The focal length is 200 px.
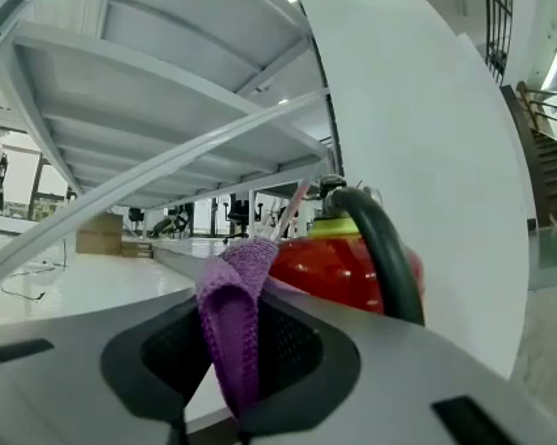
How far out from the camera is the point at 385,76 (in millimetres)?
219

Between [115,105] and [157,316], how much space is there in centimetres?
31.5

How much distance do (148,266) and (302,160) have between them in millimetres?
1126

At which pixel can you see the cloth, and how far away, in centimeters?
(233, 329), 8.9 centimeters

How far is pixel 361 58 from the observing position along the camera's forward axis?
23.7 cm

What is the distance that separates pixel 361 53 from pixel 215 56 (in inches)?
19.83

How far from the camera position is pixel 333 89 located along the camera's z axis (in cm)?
27.4

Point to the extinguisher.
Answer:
[337, 274]

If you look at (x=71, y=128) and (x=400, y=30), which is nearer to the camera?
(x=400, y=30)

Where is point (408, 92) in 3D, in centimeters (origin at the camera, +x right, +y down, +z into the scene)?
(17.4, -15.6, 20.3)

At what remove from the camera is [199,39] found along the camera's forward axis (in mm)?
405

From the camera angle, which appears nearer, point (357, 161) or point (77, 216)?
point (77, 216)

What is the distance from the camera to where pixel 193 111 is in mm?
236

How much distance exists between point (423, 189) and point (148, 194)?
3.580ft

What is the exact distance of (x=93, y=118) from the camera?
206 millimetres

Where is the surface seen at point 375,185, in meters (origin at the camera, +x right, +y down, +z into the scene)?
(0.124, -0.044, 0.243)

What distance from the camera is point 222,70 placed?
1.797 feet

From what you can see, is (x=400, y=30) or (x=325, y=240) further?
(x=400, y=30)

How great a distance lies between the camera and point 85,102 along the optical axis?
0.577 feet
